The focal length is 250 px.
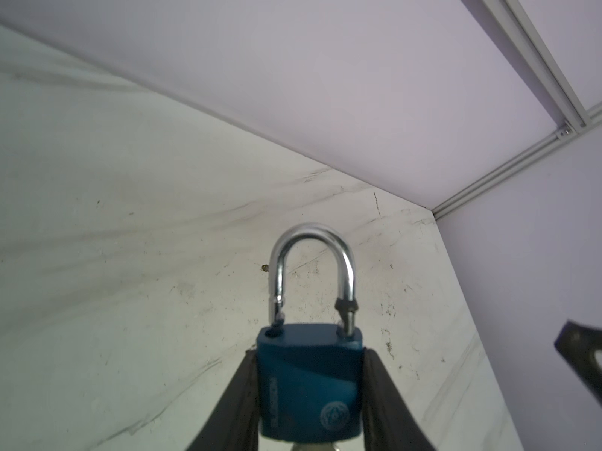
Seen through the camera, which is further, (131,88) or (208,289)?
(131,88)

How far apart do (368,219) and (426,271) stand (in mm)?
204

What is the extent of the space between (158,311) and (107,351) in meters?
0.054

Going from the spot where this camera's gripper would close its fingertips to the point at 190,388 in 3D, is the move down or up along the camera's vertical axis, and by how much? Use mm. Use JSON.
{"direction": "down", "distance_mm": 113}

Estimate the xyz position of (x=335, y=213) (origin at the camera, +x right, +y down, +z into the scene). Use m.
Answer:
(0.076, -0.024, 0.545)

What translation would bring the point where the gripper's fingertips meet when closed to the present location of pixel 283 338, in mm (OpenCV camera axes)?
(-10, -12, -4)

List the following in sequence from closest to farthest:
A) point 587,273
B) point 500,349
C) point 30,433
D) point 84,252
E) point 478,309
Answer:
point 30,433 < point 84,252 < point 587,273 < point 500,349 < point 478,309

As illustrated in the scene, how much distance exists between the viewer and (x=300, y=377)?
0.085 metres

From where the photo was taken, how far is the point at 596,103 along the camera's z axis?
0.534m

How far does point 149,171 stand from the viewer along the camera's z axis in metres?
0.369

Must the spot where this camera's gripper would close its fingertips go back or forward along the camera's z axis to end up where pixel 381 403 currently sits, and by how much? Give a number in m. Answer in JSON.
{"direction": "back", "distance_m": 0.026}

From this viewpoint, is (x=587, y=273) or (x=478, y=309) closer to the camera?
(x=587, y=273)

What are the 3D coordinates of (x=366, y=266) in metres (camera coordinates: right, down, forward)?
(0.137, 0.079, 0.521)

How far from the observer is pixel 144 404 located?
25.6cm

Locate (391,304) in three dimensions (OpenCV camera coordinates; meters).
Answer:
(0.184, 0.150, 0.508)

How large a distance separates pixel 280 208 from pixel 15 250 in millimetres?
323

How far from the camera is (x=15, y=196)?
279 millimetres

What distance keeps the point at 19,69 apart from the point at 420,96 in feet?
2.062

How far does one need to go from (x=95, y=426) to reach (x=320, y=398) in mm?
263

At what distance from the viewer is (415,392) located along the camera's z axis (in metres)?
0.437

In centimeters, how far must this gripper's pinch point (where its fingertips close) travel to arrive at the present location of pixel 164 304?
26.6

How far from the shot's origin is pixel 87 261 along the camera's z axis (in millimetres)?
285

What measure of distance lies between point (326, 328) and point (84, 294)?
291 millimetres

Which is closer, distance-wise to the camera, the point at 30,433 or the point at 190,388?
the point at 30,433

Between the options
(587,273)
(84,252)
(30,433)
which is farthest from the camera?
(587,273)

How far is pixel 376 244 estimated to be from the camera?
573 millimetres

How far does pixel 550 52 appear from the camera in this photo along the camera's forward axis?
1.422ft
